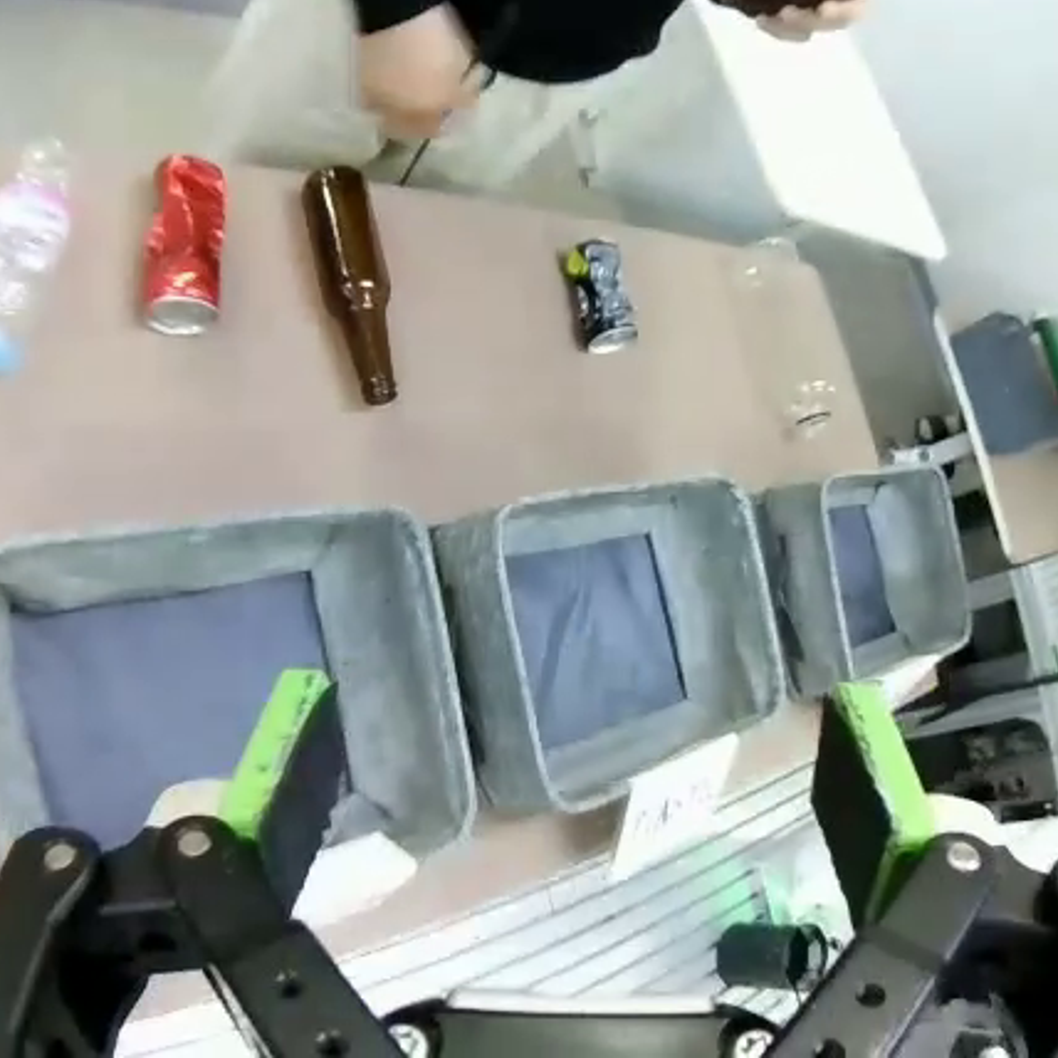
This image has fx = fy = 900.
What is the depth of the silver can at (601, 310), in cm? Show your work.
Actual span ~ 11.1 cm
Endpoints: (585, 240), (611, 351)
Apparent span = sqrt((611 - 585)**2 + (351 - 240)**2) = 114 px
Depth = focal length * actual span / apparent span = 900 * 11.1 / 114 = 87.6 cm
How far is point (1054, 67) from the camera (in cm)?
247.0
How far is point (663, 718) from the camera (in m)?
0.77
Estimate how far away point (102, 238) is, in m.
0.59
